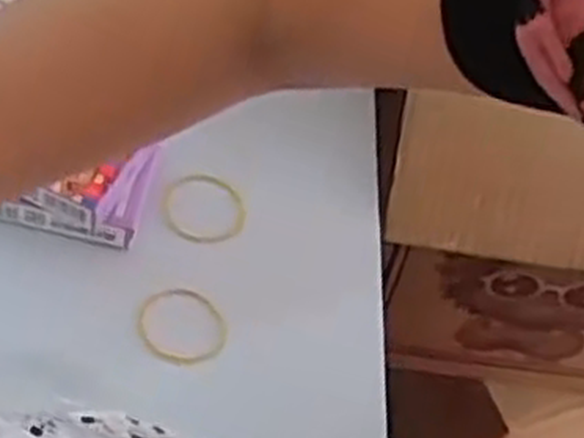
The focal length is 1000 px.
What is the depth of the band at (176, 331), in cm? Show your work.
Opposite edges: (135, 326), (229, 326)
Real size: about 4.9 cm
Size in the image = 229 - 135 = 94 px
Depth = focal length * real size / size in the image = 1000 * 4.9 / 94 = 52.1 cm
